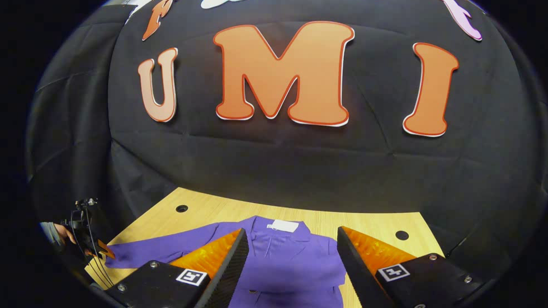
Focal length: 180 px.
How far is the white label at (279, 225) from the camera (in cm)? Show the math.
Physical size: about 9.6 cm
Edge pixels: (268, 224), (297, 227)
Apparent size = sqrt((297 - 268)^2 + (227 - 224)^2) = 29 px
Depth = focal length * physical size / apparent size = 180 * 9.6 / 29 = 59.6 cm
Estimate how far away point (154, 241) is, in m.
0.39
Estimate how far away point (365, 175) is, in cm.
51.7
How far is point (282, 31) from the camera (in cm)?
34.2
